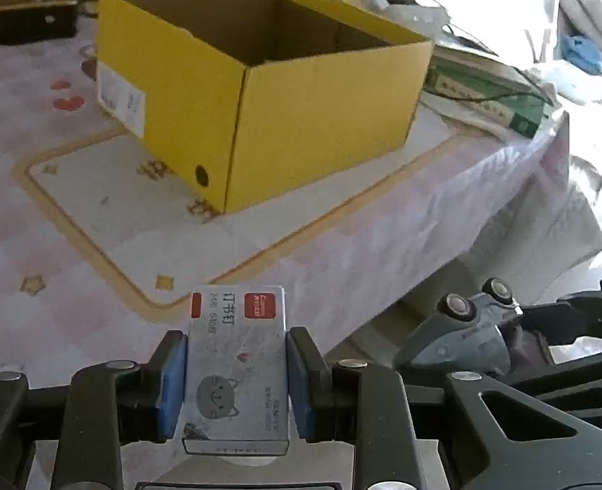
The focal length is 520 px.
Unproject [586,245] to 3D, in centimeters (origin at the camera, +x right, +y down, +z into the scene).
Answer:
(58.3, 0.8, 95.6)

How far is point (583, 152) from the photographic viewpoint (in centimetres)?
152.9

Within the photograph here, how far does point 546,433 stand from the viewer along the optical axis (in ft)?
0.255

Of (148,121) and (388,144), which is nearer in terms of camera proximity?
(148,121)

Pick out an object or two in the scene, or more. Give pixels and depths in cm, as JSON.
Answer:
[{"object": "yellow carton", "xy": [261, 96], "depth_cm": 33.5}]

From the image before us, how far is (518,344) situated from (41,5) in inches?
25.56

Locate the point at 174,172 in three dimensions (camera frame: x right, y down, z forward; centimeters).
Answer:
(-10.2, -5.9, 41.6)

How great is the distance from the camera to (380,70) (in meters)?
0.416

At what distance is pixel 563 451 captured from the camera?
6.8 centimetres

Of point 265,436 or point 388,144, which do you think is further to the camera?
point 388,144

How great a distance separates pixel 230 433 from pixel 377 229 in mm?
306

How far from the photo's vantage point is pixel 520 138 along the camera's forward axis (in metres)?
0.631

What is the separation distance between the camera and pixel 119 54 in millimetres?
417

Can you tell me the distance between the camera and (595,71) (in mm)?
2502

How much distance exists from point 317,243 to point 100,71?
0.267 meters

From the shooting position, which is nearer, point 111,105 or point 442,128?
point 111,105

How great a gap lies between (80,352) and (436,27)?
79.0cm

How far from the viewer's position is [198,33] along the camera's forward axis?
0.512 m
